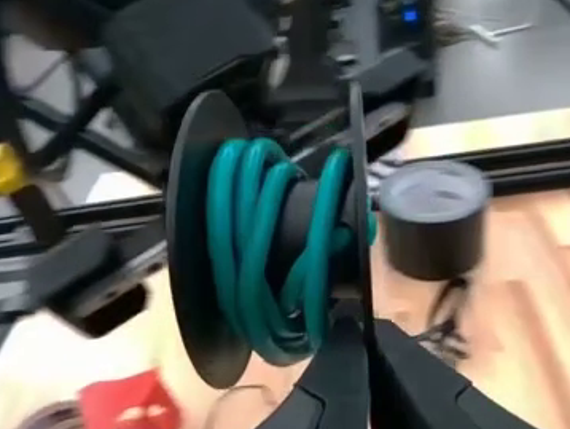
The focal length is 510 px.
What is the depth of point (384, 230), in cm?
51.0
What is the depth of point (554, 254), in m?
0.501
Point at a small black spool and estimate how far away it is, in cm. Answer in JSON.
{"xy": [433, 195], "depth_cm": 48.6}
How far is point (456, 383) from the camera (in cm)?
7.4
